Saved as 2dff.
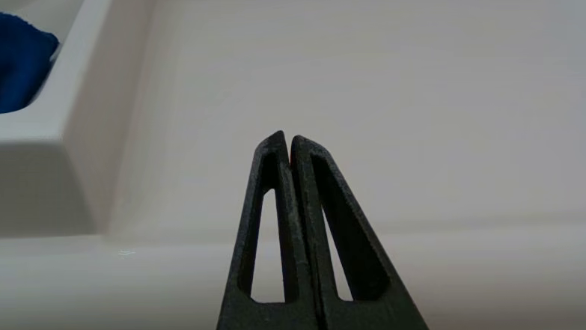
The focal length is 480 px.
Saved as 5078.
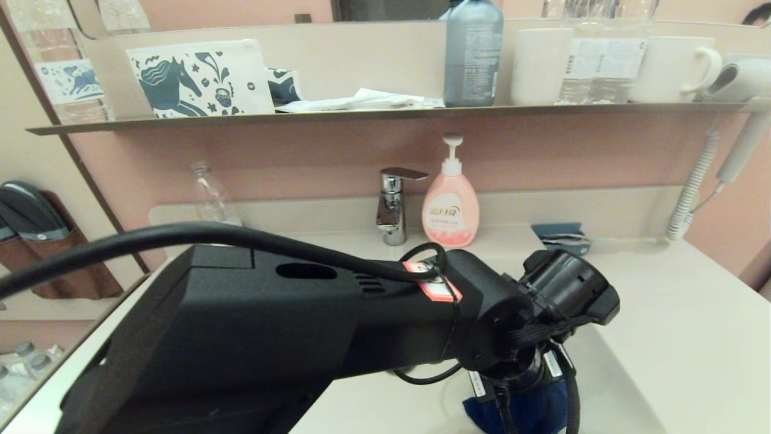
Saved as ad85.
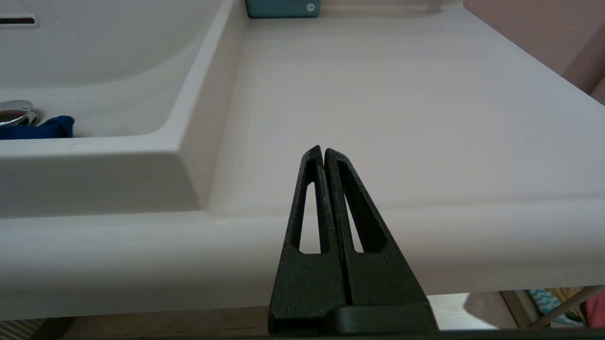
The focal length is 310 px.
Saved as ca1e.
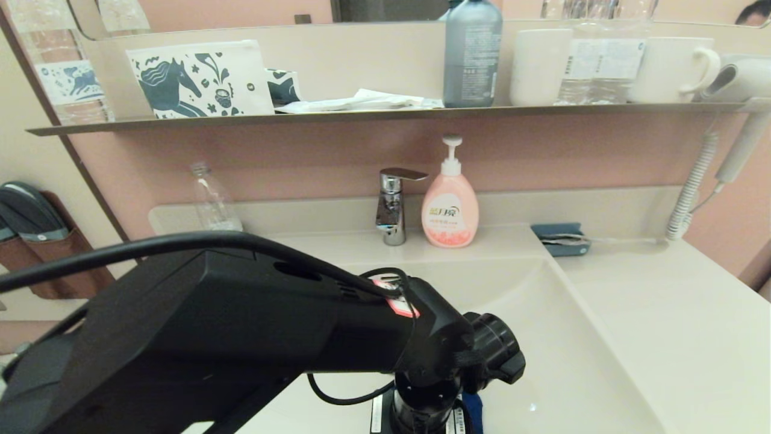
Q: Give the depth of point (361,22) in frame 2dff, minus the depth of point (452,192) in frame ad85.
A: 124 mm.
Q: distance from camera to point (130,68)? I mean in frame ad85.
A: About 431 mm.
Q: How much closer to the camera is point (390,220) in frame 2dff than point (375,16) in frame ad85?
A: 260 mm.
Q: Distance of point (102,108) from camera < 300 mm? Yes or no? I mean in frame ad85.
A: No.
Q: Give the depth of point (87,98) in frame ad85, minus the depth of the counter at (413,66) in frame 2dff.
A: 114 mm.
